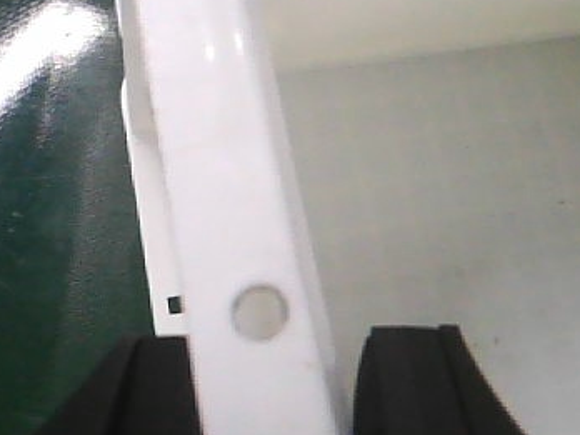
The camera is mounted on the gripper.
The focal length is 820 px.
> Depth check: which is nearer the camera, the spot at x=532, y=300 or the spot at x=120, y=365? Reply in plain English.
The closer one is the spot at x=120, y=365.
> From the camera, how far is the spot at x=205, y=302? Reply in plain English.
Looks like 3.7 inches.
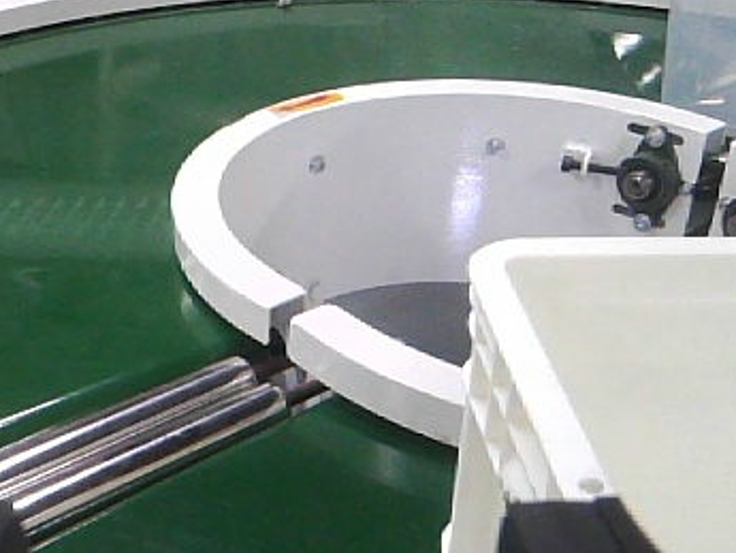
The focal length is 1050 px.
> Depth check: which is nearer the camera, the spot at x=464, y=389 or the spot at x=385, y=182? Reply in plain English.
The closer one is the spot at x=464, y=389.
> From the camera, how far is the spot at x=33, y=314? Reply in plain English.
Looks like 30.8 inches.
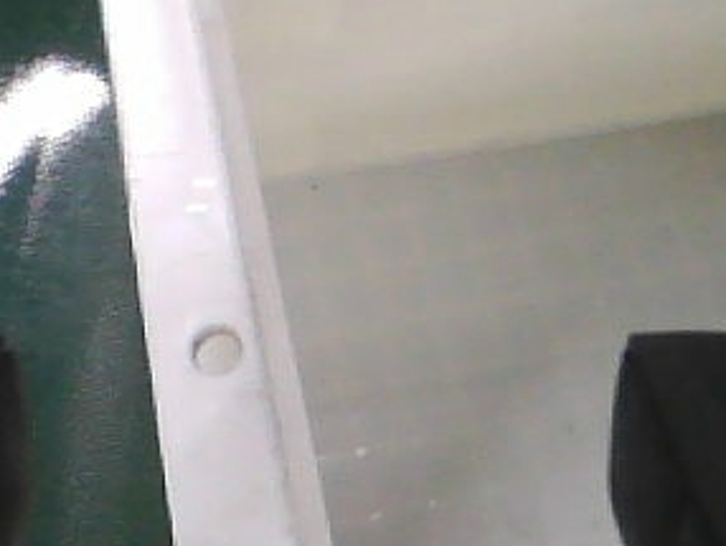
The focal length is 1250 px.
> From the camera, how far is the spot at x=351, y=275? Reply in plain English.
Looks like 16.1 inches.
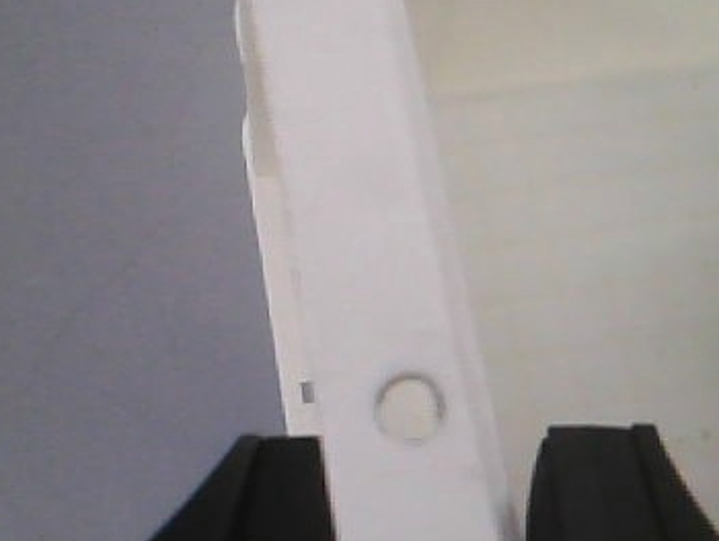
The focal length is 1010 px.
> From the camera, how far is the spot at x=549, y=416? Reply in plain English.
Looks like 12.1 inches.
